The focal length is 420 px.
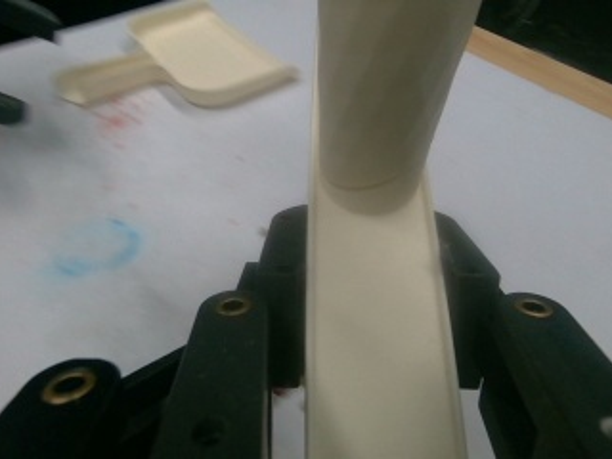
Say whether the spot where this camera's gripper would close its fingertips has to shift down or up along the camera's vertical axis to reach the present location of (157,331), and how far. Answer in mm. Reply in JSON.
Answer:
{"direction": "down", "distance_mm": 49}

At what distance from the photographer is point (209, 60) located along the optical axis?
40.8 centimetres

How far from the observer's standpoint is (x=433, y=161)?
0.314m

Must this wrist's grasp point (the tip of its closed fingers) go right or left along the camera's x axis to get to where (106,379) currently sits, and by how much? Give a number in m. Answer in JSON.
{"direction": "left", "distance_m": 0.043}

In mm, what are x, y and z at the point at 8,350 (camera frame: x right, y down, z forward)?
(-155, 63, 223)

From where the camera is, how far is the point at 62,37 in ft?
1.421

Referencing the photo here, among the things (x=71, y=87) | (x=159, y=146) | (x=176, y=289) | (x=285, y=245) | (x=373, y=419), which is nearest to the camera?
(x=373, y=419)

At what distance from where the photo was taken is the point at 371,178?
0.092m

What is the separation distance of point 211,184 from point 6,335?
0.482 feet

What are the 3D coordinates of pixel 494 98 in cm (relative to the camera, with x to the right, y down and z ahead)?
(17.1, -11.9, 36.8)

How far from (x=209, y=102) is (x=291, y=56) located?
0.367 feet

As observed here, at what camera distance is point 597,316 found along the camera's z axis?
0.229m

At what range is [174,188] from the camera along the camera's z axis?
298 mm

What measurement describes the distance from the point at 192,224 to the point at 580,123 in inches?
12.96

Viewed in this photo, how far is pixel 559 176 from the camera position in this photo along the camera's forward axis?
30.3 cm

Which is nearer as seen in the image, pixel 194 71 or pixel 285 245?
pixel 285 245

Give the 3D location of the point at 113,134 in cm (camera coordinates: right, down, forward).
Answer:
(-15.2, -7.5, 33.7)

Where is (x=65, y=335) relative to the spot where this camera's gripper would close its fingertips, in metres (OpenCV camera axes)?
(-0.143, 0.051, 0.116)

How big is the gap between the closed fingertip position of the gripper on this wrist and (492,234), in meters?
0.191

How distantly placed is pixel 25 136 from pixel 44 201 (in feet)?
0.270

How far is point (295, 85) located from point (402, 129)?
322 mm

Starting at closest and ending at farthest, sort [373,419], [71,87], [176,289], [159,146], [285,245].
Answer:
[373,419]
[285,245]
[176,289]
[159,146]
[71,87]

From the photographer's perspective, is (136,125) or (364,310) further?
(136,125)

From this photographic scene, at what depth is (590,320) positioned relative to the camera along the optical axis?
0.747 feet

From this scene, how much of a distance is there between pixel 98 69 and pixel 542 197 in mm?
374

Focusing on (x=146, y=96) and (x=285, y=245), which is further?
(x=146, y=96)

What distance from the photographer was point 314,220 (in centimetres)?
9.3
